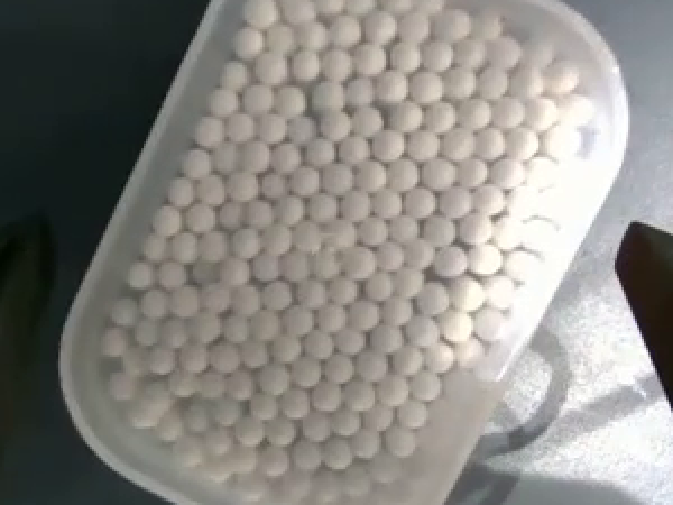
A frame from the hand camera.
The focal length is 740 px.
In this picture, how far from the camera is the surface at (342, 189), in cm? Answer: about 11.5 cm
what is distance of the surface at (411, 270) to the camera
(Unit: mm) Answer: about 117 mm
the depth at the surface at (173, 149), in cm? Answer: about 11.7 cm
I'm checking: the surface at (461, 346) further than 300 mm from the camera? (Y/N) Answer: N
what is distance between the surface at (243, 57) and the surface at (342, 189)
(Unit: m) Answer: about 0.025 m
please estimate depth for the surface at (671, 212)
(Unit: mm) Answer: about 184 mm
